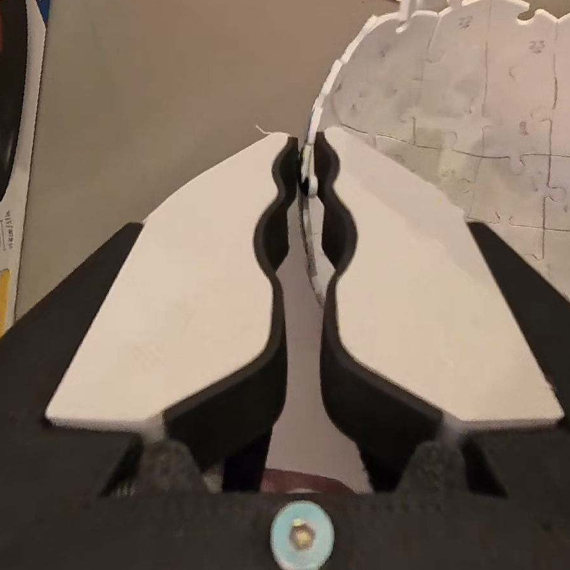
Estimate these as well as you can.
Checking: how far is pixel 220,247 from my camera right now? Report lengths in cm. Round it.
9 centimetres.
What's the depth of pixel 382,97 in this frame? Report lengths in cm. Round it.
15 centimetres.
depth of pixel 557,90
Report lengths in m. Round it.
0.15 metres.
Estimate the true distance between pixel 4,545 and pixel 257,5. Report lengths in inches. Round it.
8 inches.
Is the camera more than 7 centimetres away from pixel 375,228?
Yes.
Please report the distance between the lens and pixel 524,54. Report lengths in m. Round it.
0.15 metres.
